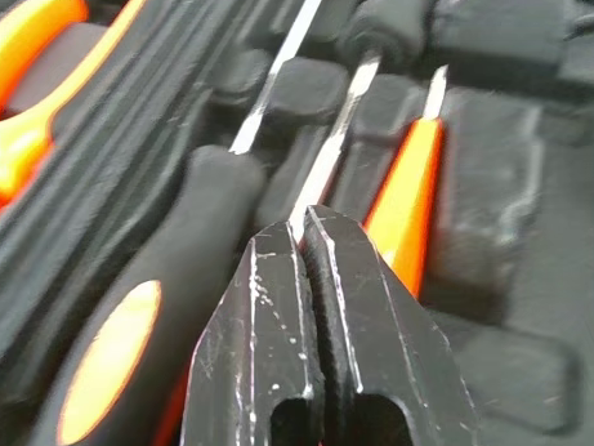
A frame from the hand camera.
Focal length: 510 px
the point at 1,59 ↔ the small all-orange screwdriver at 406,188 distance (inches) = 4.7
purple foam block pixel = Not in the image.
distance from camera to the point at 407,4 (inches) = 5.7
